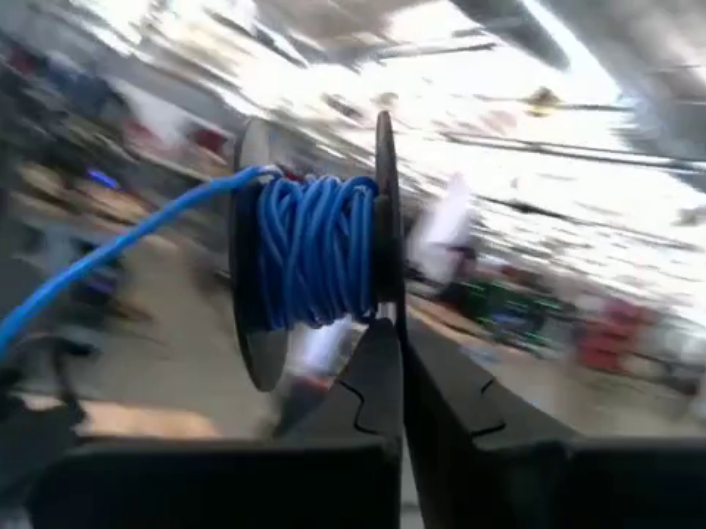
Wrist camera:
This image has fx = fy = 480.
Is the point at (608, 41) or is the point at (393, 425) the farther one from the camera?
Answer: the point at (608, 41)
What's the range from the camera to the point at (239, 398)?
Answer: approximately 9.2 feet
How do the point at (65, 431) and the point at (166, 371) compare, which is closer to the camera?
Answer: the point at (65, 431)
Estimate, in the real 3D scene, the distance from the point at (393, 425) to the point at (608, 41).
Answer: approximately 13.0 feet
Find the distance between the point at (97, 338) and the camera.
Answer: approximately 8.3 feet
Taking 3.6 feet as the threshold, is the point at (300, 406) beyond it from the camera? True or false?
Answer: true
